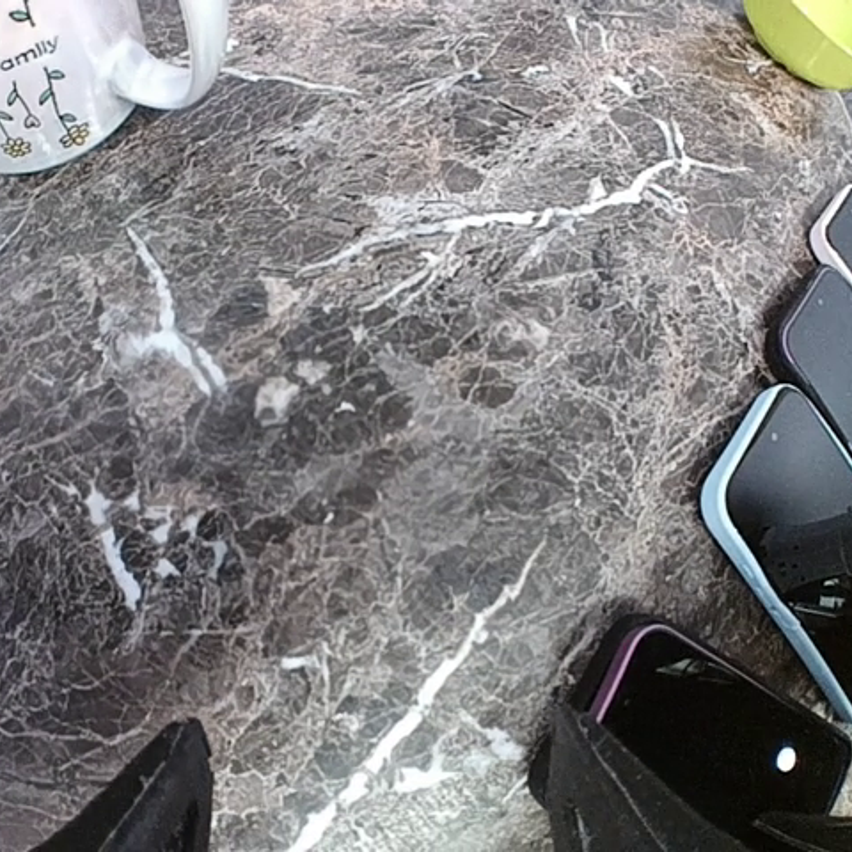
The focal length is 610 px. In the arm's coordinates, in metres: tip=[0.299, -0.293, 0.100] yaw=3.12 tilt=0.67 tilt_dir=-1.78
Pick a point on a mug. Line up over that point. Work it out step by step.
Mug: at (29, 80)
Spot straight below the gripper: (339, 673)
Offset right in the picture ≈ -0.102 m
Offset up in the picture ≈ 0.174 m
Picture right, in the arm's axes = (cos(yaw), sin(yaw)) = (cos(3.12), sin(3.12)) = (-1.000, 0.022)
Picture up, in the arm's axes = (-sin(yaw), cos(yaw)) = (-0.022, -1.000)
Move = offset right · picture right + offset up · picture up = -0.102 · (-1.000, 0.022) + 0.174 · (-0.022, -1.000) = (0.098, -0.176) m
Target = tip + move = (0.299, -0.293) + (0.098, -0.176) = (0.397, -0.469) m
Distance to move = √(0.098² + (-0.176)²) = 0.201 m
Lined up before moving (within 0.02 m)? 0.201 ≥ 0.02, so no
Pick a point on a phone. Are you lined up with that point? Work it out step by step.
Phone: at (790, 506)
Spot straight below the gripper: (339, 673)
Offset right in the picture ≈ 0.170 m
Offset up in the picture ≈ 0.045 m
Picture right, in the arm's axes = (cos(yaw), sin(yaw)) = (cos(3.12), sin(3.12)) = (-1.000, 0.022)
Picture up, in the arm's axes = (-sin(yaw), cos(yaw)) = (-0.022, -1.000)
Move = offset right · picture right + offset up · picture up = 0.170 · (-1.000, 0.022) + 0.045 · (-0.022, -1.000) = (-0.171, -0.041) m
Target = tip + move = (0.299, -0.293) + (-0.171, -0.041) = (0.128, -0.334) m
Distance to move = √((-0.171)² + (-0.041)²) = 0.176 m
Lined up (within 0.02 m)? 0.176 ≥ 0.02, so no
